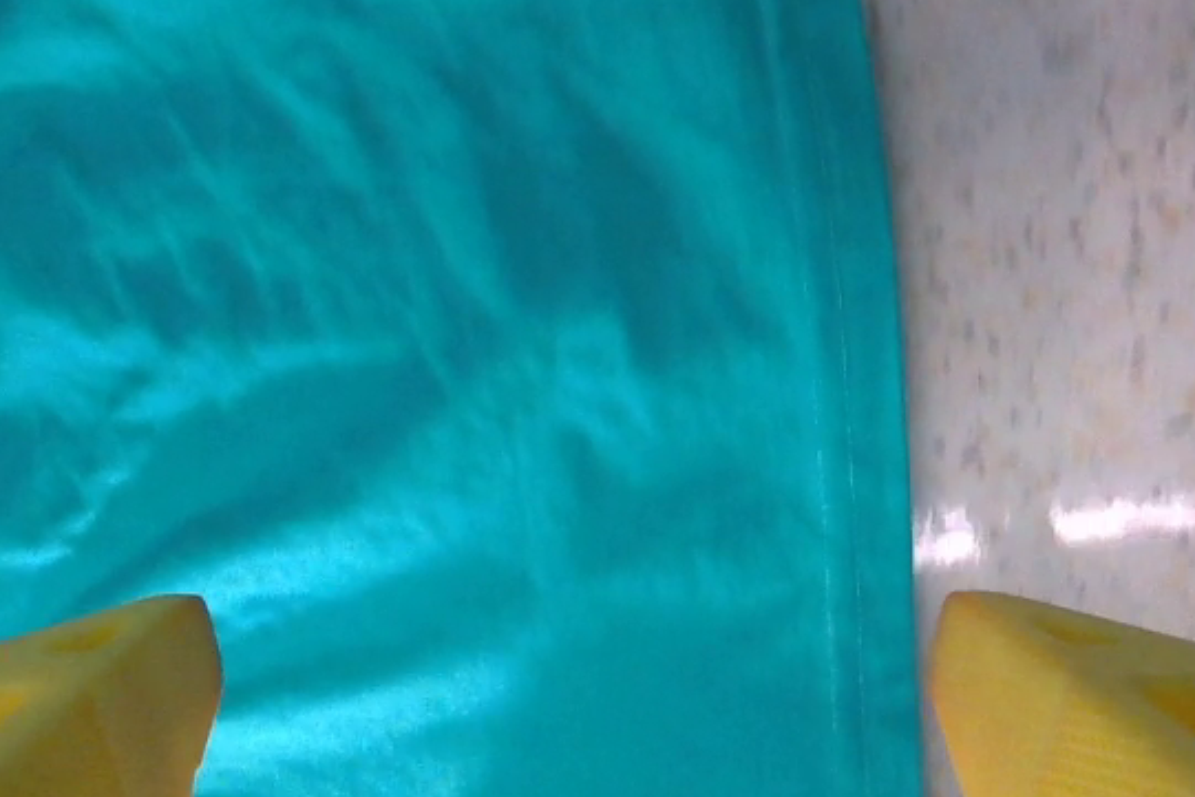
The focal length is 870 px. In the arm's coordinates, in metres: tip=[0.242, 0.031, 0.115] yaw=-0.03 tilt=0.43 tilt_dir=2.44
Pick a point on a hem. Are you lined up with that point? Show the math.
Hem: at (844, 332)
Going straight down, the gripper lands at: (731, 387)
Offset right in the image ≈ 0.023 m
Offset up in the image ≈ 0.014 m
Image right, in the arm's axes = (cos(yaw), sin(yaw)) = (cos(-0.03), sin(-0.03)) = (1.000, -0.030)
Image up, in the arm's axes = (-sin(yaw), cos(yaw)) = (0.030, 1.000)
Move = offset right × image right + offset up × image up = 0.023 × (1.000, -0.030) + 0.014 × (0.030, 1.000) = (0.023, 0.013) m
Goal = tip + move = (0.242, 0.031) + (0.023, 0.013) = (0.265, 0.044) m
Length of the move = √(0.023² + 0.013²) = 0.026 m
Lined up (within 0.02 m)? 0.026 ≥ 0.02, so no
